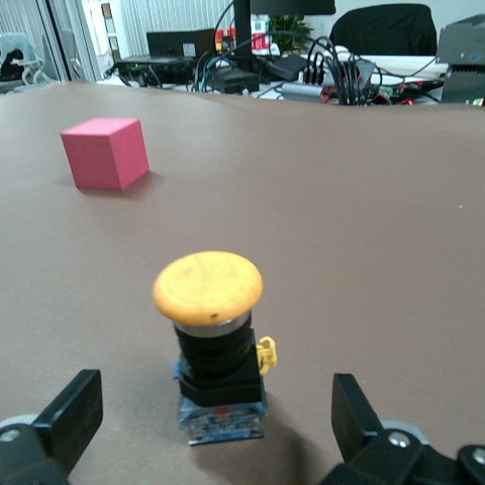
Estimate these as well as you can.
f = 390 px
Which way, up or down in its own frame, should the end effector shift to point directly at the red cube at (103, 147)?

It's up.

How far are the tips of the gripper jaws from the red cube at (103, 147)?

Around 302mm, I'd say.

